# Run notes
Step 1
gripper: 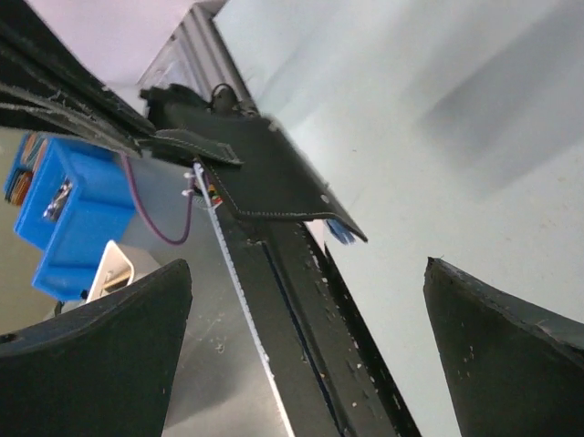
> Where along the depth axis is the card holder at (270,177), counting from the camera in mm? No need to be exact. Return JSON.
{"value_mm": 236}
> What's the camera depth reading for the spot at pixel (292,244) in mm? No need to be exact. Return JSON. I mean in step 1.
{"value_mm": 473}
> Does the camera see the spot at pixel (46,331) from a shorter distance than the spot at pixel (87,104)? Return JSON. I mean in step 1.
{"value": true}
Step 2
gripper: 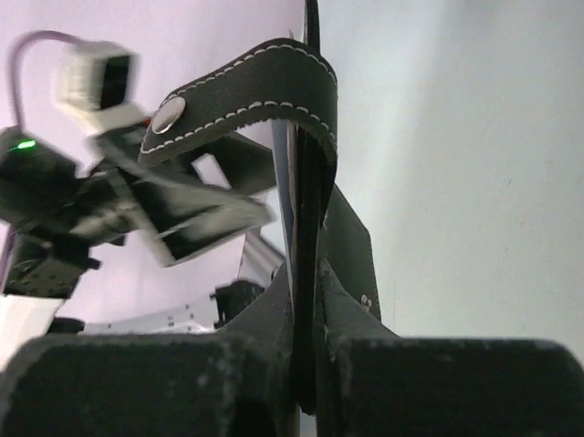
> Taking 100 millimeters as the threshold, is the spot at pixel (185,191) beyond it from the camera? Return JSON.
{"value": true}
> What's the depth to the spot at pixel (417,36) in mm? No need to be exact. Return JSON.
{"value_mm": 483}
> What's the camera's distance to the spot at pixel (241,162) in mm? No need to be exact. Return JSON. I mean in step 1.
{"value_mm": 234}
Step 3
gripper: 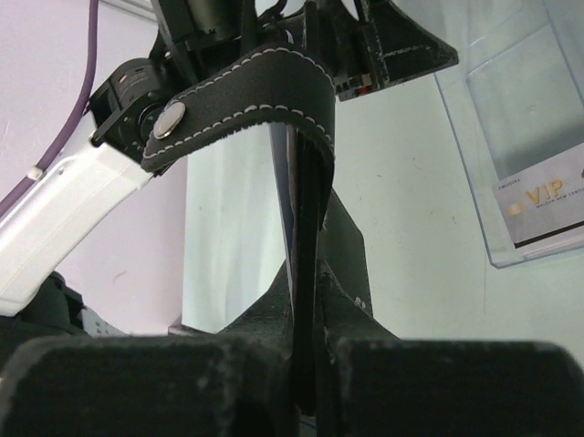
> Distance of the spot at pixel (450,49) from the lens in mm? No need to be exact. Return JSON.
{"value_mm": 320}
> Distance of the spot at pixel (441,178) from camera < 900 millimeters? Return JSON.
{"value": true}
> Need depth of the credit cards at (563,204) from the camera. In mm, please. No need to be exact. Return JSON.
{"value_mm": 296}
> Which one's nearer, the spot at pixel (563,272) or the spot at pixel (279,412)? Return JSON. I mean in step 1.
{"value": "spot at pixel (563,272)"}
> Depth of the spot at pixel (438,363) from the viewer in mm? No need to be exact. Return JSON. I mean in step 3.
{"value_mm": 32}
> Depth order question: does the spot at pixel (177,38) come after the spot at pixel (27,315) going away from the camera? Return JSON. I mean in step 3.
{"value": false}
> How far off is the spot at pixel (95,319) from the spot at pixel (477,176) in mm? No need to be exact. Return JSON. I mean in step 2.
{"value_mm": 775}
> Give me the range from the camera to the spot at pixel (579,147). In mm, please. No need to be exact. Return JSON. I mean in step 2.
{"value_mm": 304}
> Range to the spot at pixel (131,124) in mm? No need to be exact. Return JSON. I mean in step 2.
{"value_mm": 299}
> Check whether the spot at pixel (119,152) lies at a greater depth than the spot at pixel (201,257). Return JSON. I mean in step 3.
{"value": false}
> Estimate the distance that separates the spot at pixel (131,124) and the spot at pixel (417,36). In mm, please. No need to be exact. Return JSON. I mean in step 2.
{"value_mm": 368}
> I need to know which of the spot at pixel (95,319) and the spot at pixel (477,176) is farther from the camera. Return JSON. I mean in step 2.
{"value": "spot at pixel (95,319)"}
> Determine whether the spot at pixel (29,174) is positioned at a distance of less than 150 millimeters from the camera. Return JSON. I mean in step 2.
{"value": false}
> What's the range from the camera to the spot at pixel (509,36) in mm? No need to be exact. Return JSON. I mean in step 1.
{"value_mm": 346}
